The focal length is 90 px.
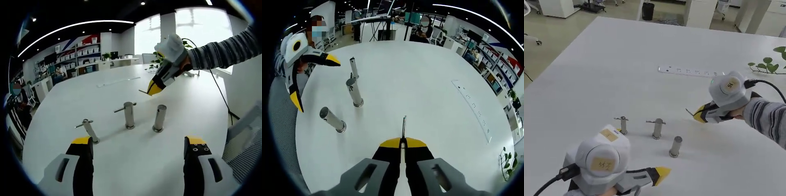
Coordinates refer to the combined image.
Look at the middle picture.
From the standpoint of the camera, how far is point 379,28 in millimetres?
1389

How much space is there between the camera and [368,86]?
219 mm

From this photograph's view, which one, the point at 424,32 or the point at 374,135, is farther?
the point at 424,32

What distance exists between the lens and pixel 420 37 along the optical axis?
1705mm

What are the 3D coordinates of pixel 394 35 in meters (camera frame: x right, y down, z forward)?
(-0.105, -1.518, 1.639)

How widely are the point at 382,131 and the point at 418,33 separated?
2.38 metres

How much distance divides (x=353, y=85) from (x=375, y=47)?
13.70 inches

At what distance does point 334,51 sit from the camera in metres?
0.35

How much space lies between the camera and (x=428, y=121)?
183 millimetres

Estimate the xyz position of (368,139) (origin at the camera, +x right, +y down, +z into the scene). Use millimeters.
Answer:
(-56, 74, 143)

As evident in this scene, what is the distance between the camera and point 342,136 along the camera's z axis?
13.5 centimetres

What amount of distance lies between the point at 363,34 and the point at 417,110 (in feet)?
6.87

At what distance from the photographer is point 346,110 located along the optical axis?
6.62 inches

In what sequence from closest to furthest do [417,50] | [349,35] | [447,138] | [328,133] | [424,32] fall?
[328,133], [447,138], [417,50], [424,32], [349,35]

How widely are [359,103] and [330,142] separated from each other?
0.366 ft

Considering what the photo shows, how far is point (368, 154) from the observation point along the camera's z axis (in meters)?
0.13

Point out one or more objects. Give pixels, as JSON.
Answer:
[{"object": "cotter pin", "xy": [404, 123]}]

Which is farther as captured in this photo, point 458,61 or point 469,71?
point 458,61
